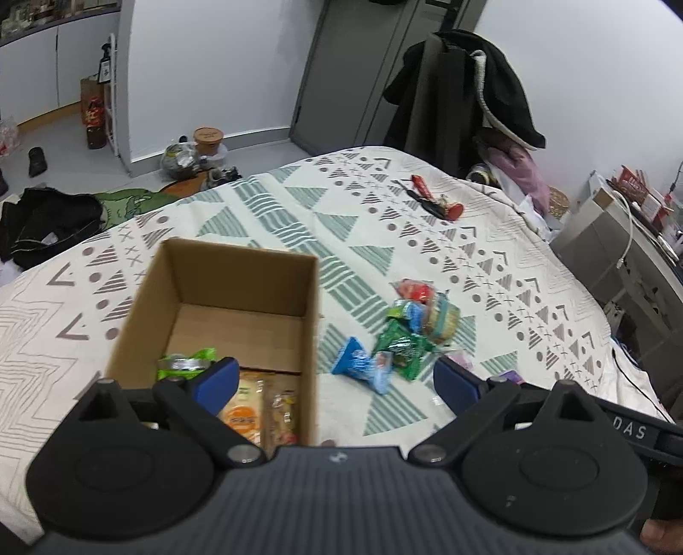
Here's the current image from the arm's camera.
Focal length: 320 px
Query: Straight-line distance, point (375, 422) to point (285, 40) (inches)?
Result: 64.0 in
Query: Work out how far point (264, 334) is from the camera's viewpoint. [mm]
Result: 330 mm
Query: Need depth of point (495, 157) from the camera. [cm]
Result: 78.0 cm
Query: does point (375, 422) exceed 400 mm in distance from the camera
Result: No
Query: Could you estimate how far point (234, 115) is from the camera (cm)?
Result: 134.7 cm
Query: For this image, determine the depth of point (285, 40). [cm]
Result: 119.5 cm
